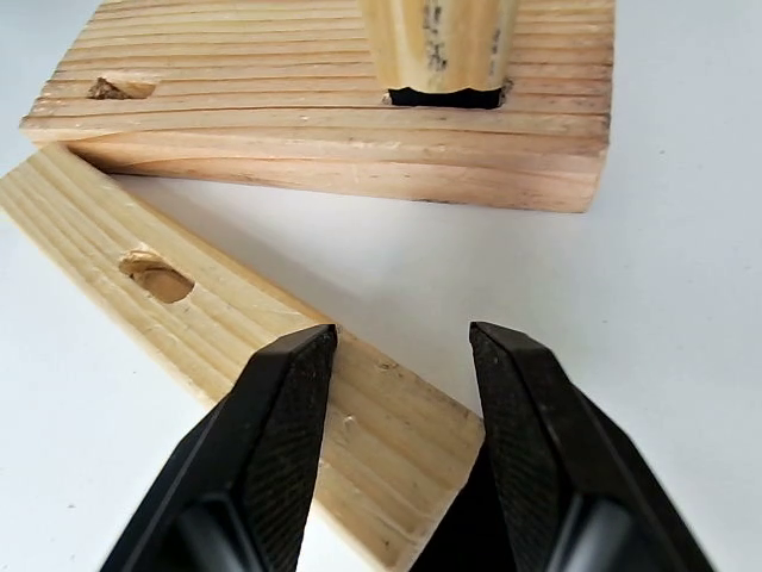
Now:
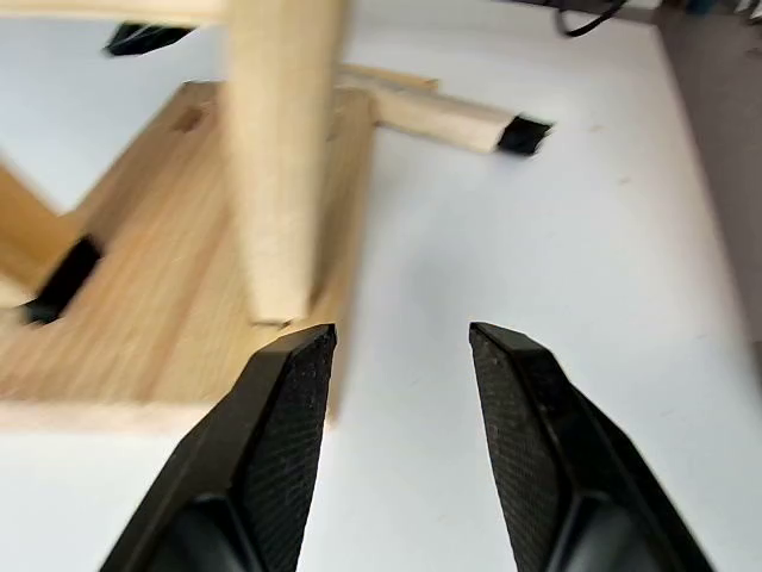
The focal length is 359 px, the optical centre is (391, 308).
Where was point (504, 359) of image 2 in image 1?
on the gripper
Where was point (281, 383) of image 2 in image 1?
on the gripper
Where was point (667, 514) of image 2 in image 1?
on the gripper
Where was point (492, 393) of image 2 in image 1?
on the gripper
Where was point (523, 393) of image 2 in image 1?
on the gripper
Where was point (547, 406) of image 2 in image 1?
on the gripper
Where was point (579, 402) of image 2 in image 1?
on the gripper
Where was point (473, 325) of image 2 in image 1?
on the gripper
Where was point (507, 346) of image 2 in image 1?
on the gripper
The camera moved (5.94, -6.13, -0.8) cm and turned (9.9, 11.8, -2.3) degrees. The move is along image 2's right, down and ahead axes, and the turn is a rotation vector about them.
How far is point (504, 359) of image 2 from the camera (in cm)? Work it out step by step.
In image 1: it moves with the camera, so can't triangulate
Depth by eye ≈ 7.3 cm
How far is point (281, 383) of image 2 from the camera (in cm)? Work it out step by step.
In image 1: it moves with the camera, so can't triangulate
Depth by eye ≈ 6.5 cm
